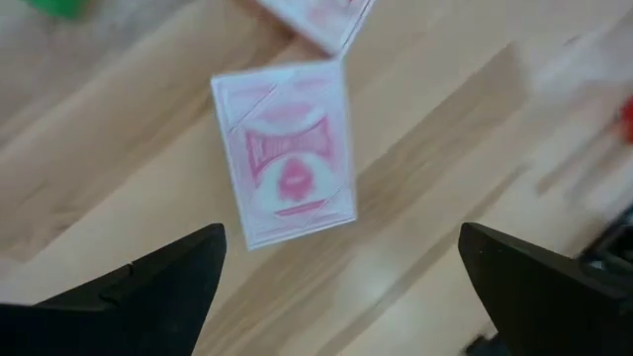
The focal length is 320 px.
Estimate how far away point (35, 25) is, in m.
0.13
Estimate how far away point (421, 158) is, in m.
0.22
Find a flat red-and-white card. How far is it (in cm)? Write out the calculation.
Location: (285, 151)
Edge pixels: (275, 67), (303, 235)
Span in pixels = sqrt((303 - 275)^2 + (235 - 67)^2) = 170 px
Actual span ≈ 9.1 cm
Distance = focal length * actual span / span in pixels = 320 * 9.1 / 170 = 17.1 cm
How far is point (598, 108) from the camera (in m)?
0.27
